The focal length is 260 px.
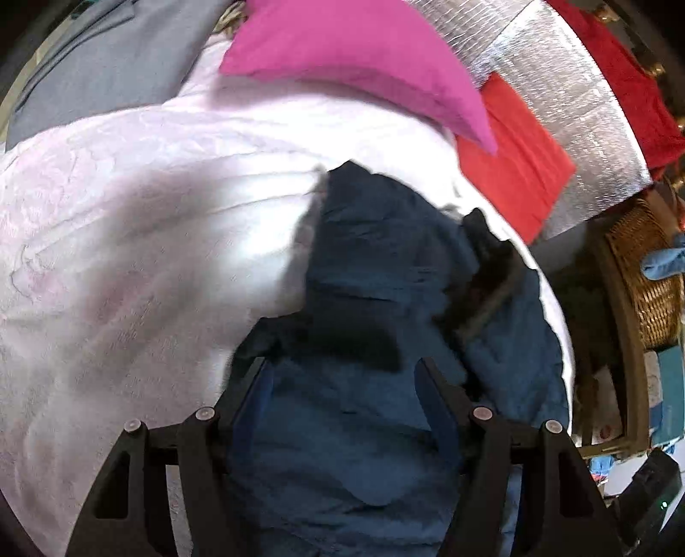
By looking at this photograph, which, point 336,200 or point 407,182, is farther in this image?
point 407,182

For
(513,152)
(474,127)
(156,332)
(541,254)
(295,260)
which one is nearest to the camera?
(156,332)

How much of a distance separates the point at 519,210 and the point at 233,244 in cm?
65.6

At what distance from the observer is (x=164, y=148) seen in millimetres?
165

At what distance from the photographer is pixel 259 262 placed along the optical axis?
176 mm

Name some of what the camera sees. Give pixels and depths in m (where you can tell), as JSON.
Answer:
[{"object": "wicker basket", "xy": [658, 310]}, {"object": "pale bedcover", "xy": [129, 240], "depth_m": 0.132}]

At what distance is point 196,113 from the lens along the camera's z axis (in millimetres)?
197

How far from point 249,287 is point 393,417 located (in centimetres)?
12.5

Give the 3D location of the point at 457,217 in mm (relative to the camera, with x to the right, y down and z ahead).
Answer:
(167, -109, 351)

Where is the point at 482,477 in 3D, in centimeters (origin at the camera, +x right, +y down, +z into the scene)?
(3.5, 4.7, 4.7)

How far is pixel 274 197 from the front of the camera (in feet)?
0.66

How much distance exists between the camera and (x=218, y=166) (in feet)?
0.60

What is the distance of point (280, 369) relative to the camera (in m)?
0.14

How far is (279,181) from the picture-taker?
8.19 inches

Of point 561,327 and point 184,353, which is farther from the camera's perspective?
point 561,327

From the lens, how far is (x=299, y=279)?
18.7 centimetres

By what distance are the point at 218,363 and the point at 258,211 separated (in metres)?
0.12

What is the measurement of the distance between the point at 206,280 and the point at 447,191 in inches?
14.74
